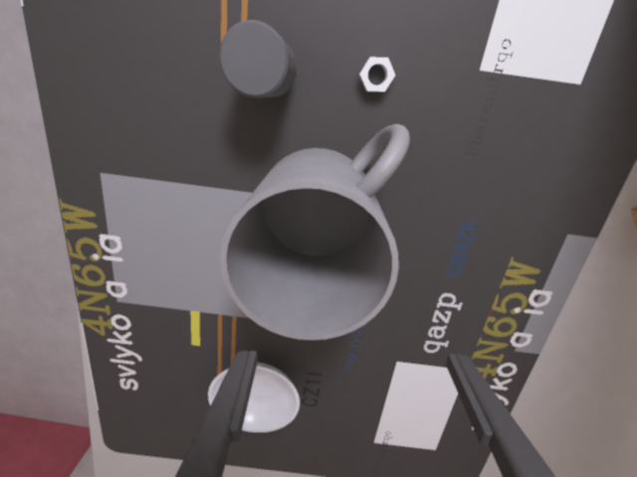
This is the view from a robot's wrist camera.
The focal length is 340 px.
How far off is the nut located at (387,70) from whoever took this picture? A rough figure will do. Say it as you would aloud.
twenty-one centimetres

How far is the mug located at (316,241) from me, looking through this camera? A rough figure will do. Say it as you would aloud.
twenty-seven centimetres

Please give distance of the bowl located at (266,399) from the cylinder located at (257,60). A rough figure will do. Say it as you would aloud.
thirty centimetres

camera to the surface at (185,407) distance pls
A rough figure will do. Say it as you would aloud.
thirty-five centimetres

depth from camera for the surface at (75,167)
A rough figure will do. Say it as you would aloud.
twenty-five centimetres

